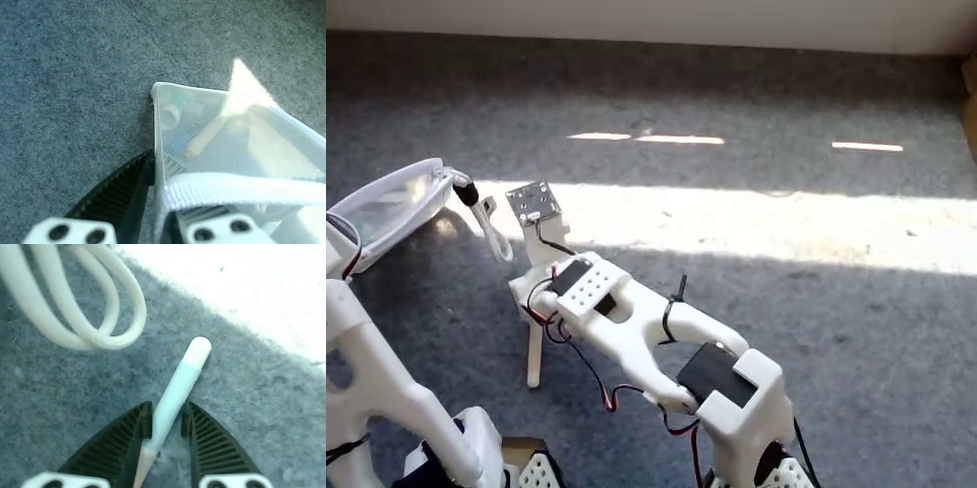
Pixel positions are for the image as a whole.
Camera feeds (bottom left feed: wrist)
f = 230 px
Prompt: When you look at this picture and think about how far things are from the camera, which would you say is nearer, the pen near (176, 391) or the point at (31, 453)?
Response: pen near (176, 391)

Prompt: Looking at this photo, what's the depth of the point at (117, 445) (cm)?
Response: 9.4

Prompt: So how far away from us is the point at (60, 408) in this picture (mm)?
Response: 139

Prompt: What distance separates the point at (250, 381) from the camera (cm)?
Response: 11.9

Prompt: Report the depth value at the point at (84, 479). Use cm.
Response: 7.2

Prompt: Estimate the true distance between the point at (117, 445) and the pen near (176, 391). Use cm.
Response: 4.1

